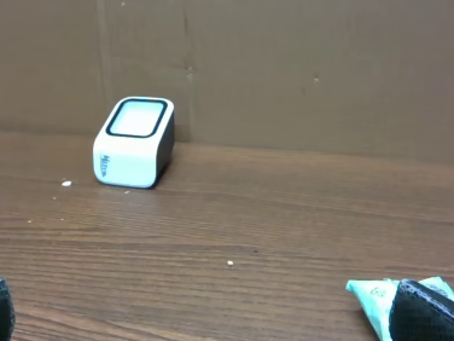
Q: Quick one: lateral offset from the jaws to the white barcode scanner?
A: 3.5 inches left
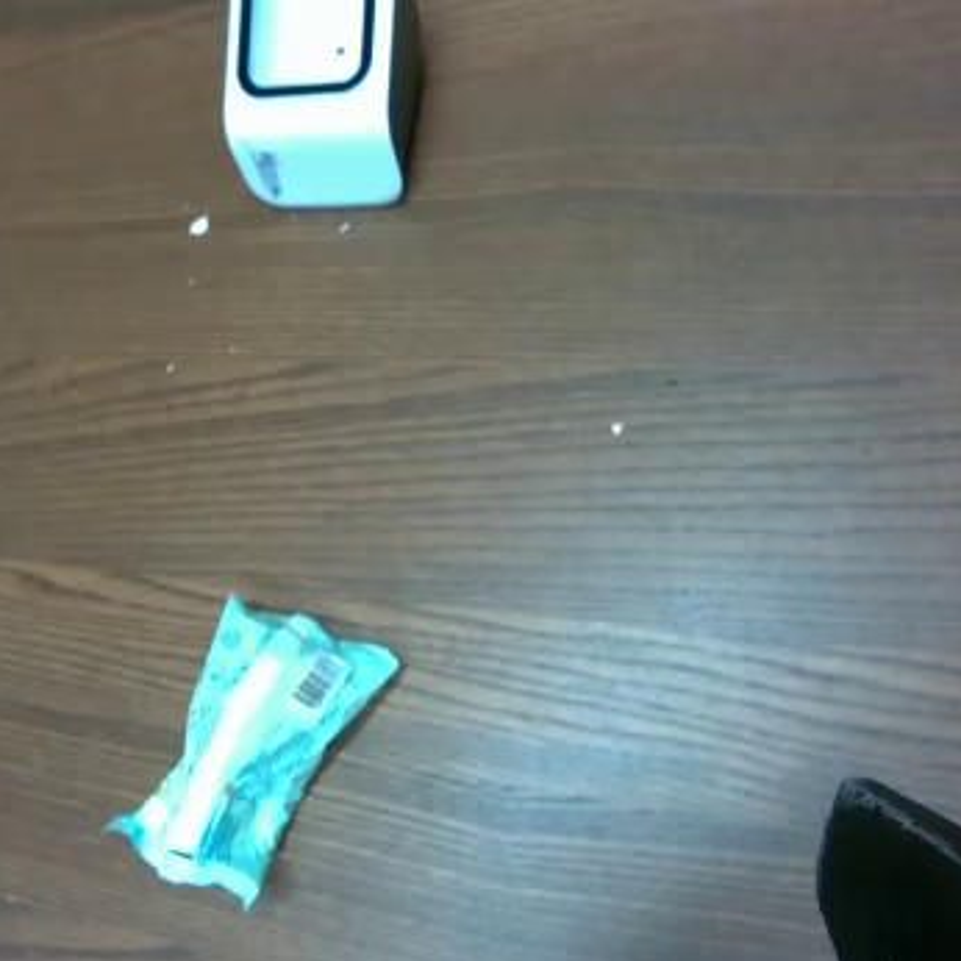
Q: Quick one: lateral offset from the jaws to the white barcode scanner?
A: 1.2 inches left
